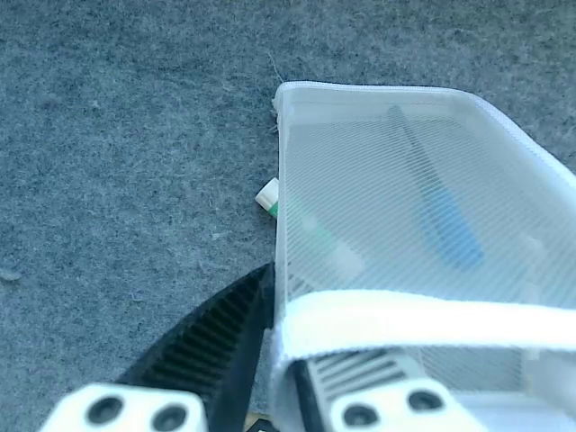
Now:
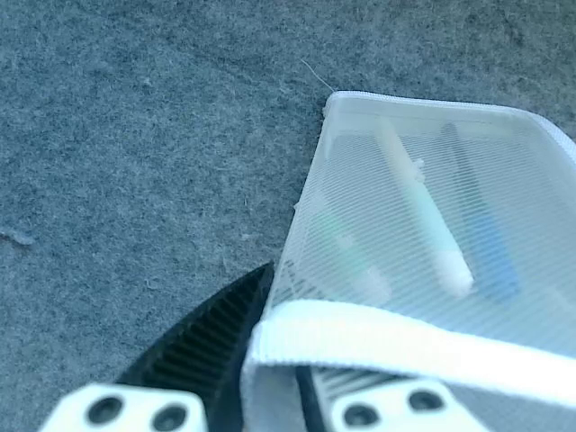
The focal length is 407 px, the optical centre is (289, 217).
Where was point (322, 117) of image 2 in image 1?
[272, 108]
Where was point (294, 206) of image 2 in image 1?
[258, 198]
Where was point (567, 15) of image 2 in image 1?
out of view
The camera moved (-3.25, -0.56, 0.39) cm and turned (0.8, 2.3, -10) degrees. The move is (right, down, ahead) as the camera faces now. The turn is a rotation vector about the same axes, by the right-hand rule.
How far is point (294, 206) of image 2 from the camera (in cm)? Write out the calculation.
Match in image 1: (258, 198)
Lens distortion: small
Corrected for the turn = (258, 198) rotated by (-0.8, -2.3, 10) degrees = (245, 197)
Parallax in x = 245 - 294 = -49 px
Pixels from centre = 245 - 289 = -44 px
Depth = (focal length * move right - pixels from centre * move ahead) / parallax = (407 * (-3.25) - (-44) * 0.39) / (-49) = (-1322.75 - (-17.16)) / (-49) = -1305.59 / (-49) = 26.6 cm
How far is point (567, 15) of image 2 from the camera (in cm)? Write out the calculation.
Match in image 1: out of view, so can't triangulate
Depth: about 25.1 cm
